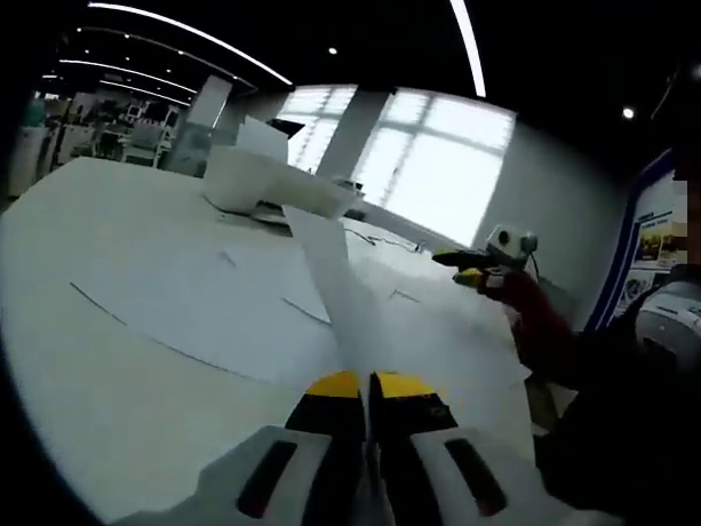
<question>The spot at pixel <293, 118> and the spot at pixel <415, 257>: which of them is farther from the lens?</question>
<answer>The spot at pixel <293, 118>.</answer>
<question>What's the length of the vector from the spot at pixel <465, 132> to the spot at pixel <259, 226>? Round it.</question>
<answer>Approximately 2.84 meters.</answer>
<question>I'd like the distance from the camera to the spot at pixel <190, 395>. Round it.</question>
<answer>Approximately 0.10 meters.</answer>
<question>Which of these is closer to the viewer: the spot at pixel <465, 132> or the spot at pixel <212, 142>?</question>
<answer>The spot at pixel <212, 142>.</answer>
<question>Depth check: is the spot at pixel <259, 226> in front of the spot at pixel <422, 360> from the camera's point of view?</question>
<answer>No.</answer>
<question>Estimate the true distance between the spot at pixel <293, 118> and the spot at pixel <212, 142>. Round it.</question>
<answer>Approximately 3.23 meters.</answer>
